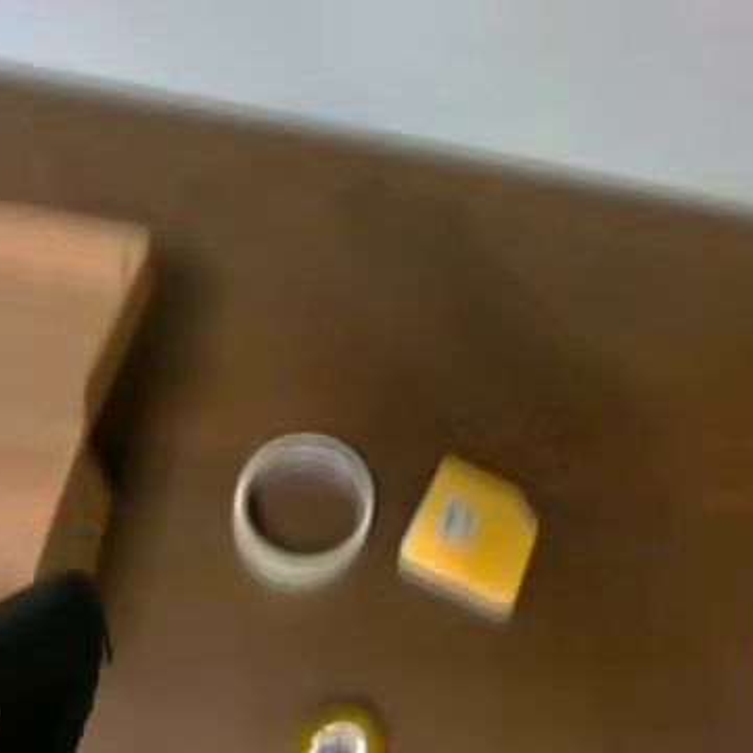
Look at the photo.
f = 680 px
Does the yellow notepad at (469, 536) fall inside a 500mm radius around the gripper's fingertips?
yep
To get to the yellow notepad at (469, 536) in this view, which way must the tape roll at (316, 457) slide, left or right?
right
